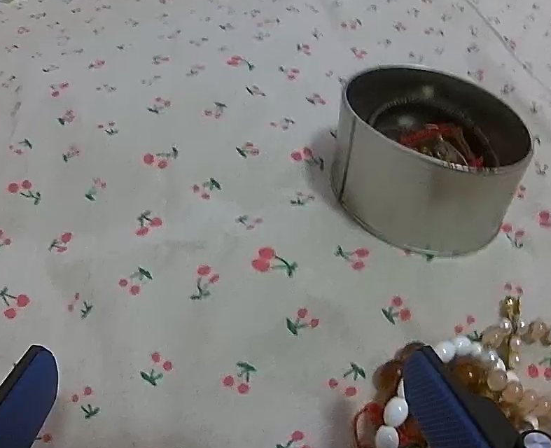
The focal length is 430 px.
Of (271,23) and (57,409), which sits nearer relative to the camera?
(57,409)

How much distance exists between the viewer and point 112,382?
14.2 cm

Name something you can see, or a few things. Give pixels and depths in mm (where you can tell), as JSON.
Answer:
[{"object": "round metal tin", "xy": [430, 180], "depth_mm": 160}, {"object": "white bead bracelet", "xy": [392, 439]}]

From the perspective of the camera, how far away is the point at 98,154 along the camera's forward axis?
20.8cm

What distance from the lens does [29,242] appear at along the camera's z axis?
17.6 centimetres

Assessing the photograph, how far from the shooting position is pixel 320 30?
32.1cm

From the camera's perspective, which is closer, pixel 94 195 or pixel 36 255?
pixel 36 255

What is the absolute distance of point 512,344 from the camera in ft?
0.486

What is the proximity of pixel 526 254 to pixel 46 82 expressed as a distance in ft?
0.973

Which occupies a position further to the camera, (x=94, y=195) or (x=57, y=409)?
(x=94, y=195)

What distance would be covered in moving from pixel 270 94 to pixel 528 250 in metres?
0.166

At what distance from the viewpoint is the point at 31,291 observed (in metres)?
0.160

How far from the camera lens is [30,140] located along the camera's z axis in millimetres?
210

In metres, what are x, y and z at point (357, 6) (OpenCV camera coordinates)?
(0.077, -0.193, 0.348)

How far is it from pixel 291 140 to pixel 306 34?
13.3 centimetres

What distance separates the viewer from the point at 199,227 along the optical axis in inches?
7.31

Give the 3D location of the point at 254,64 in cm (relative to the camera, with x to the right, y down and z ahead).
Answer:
(-1.2, -10.1, 26.2)

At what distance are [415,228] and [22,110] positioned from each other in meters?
0.229
